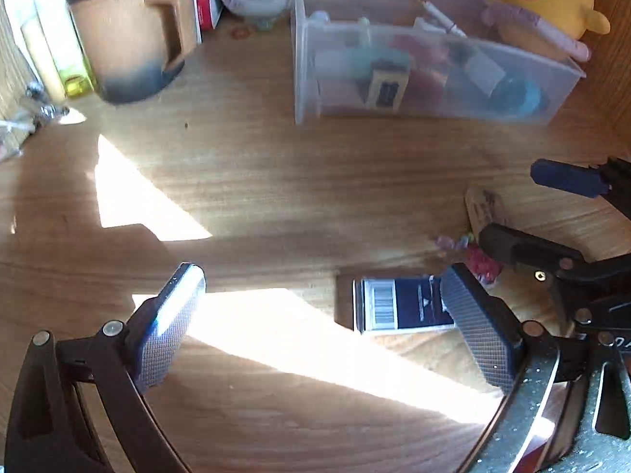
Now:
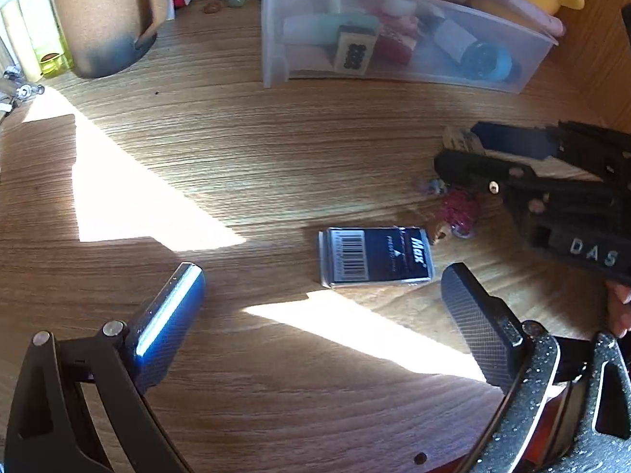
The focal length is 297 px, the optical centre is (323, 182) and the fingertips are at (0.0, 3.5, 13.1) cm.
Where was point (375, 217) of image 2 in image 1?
[406, 265]
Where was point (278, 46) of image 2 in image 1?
[311, 82]
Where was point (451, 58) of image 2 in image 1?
[482, 93]
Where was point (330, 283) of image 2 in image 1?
[362, 331]
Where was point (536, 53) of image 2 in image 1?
[564, 86]
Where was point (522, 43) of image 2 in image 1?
[551, 76]
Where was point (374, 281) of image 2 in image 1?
[402, 328]
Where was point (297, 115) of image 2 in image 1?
[330, 156]
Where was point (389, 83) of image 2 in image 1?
[421, 121]
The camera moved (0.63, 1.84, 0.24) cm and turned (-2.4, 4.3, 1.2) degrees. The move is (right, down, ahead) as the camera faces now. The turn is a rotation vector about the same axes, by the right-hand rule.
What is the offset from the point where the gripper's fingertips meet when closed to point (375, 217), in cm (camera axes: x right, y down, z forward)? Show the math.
Same point in image 1: (406, 265)
Lens distortion: too large to triangulate
Depth ≈ 15.1 cm
Right of the camera = (x − centre x) × depth ÷ focal length = (375 − 323) × 15.1 ÷ 297 = 2.6 cm
Down from the camera = (y − centre y) × depth ÷ focal length = (217 − 182) × 15.1 ÷ 297 = 1.8 cm
From the fingertips = (right, down, depth) − fingertips = (2.6, 1.8, 15.1) − (0.0, 3.5, 13.1) = (2.6, -1.7, 2.0) cm
Between the fingers? no
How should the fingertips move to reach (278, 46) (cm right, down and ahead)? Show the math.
Same point in image 1: (311, 82)
Lens distortion: too large to triangulate
Depth ≈ 17.7 cm
Right of the camera ≈ -2.9 cm
Down from the camera ≈ -8.9 cm
From the fingertips = (right, down, depth) − fingertips = (-2.9, -8.9, 17.7) − (0.0, 3.5, 13.1) = (-2.9, -12.4, 4.6) cm
Between the fingers? no
